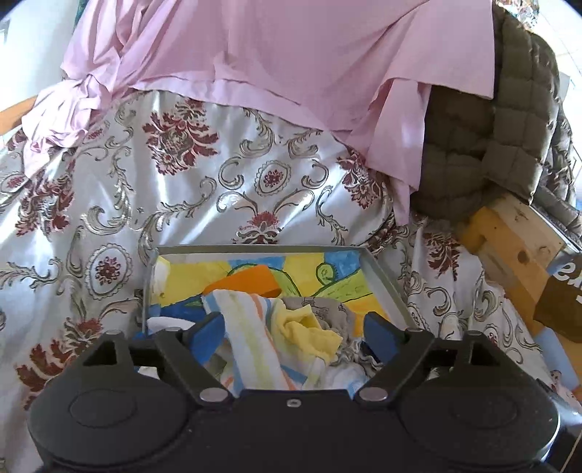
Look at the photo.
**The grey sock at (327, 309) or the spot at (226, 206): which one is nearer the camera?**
The grey sock at (327, 309).

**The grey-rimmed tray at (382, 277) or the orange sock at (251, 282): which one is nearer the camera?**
The orange sock.

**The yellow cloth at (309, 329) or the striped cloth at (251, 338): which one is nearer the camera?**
The striped cloth.

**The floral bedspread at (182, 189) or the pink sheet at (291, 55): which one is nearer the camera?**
The floral bedspread.

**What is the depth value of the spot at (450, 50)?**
16.9 in.

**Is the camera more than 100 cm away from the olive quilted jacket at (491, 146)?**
No.

